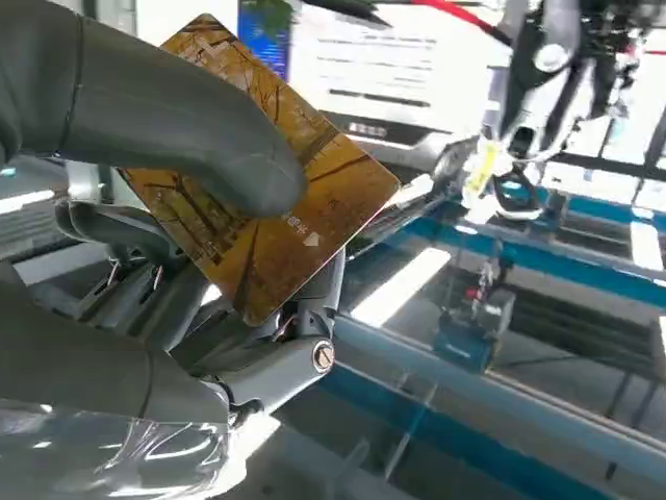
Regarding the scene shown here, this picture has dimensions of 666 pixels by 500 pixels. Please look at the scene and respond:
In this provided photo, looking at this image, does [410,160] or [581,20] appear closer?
[581,20]

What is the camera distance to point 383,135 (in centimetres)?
776.6

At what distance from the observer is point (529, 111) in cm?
160.2

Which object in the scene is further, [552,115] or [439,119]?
[439,119]

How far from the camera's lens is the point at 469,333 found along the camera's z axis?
2181 millimetres

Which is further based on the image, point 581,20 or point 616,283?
point 616,283

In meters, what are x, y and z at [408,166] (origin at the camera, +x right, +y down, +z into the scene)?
(1.254, -1.414, 7.748)

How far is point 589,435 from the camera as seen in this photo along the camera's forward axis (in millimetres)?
2143

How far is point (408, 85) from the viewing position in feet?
24.032

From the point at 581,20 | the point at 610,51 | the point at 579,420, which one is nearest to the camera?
the point at 581,20

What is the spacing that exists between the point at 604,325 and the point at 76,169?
14.328 ft

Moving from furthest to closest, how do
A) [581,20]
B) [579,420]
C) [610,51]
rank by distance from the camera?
1. [610,51]
2. [579,420]
3. [581,20]

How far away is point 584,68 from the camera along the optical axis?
169.2 centimetres

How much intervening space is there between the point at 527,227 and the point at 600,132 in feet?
12.041

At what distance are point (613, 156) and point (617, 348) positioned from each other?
472.1cm

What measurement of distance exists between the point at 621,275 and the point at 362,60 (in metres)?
5.280

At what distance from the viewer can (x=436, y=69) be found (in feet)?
23.255

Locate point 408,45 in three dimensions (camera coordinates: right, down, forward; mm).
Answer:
(1159, -3187, 7133)

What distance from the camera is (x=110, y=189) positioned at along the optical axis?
11.562ft

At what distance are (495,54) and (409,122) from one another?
5.080 ft

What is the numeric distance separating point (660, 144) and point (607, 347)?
4780mm

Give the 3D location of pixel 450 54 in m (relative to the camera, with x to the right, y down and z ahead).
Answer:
(1.746, -2.941, 6.947)

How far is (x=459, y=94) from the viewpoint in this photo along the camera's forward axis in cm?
706.0
